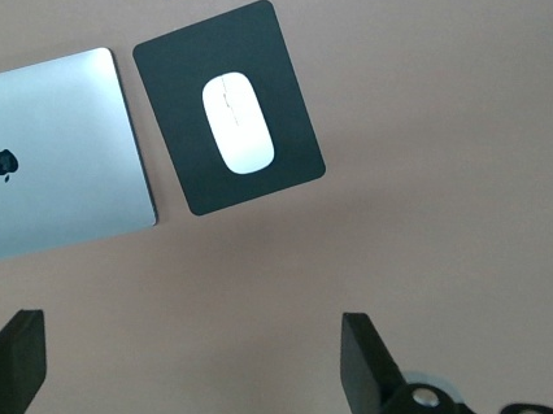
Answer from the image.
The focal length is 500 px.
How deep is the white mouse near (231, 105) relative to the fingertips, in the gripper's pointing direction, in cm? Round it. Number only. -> 40
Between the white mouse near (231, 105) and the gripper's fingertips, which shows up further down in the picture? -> The gripper's fingertips
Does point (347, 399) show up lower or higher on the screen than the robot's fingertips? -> Lower
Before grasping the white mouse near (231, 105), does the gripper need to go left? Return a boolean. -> False
